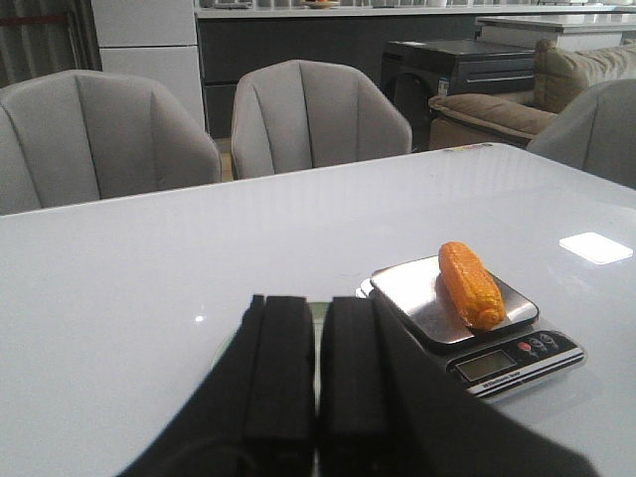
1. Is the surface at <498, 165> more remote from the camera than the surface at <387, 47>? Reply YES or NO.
NO
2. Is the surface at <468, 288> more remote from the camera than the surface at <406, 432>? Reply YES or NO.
YES
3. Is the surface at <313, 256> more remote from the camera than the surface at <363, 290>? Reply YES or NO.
YES
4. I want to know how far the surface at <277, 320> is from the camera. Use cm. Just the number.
10.3
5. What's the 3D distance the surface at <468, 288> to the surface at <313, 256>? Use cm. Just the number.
25.2
